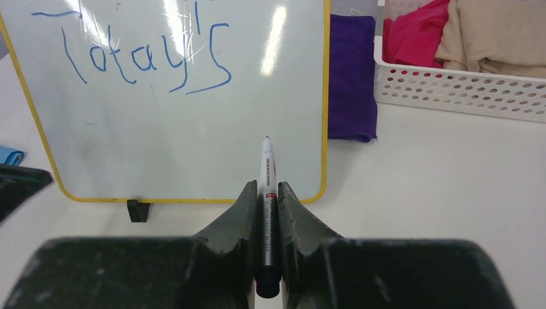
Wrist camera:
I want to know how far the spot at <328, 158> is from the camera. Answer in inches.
Its depth is about 15.8 inches.

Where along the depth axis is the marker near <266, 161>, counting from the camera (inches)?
7.0 inches or so.

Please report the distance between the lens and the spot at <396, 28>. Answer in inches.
That's 17.7 inches.

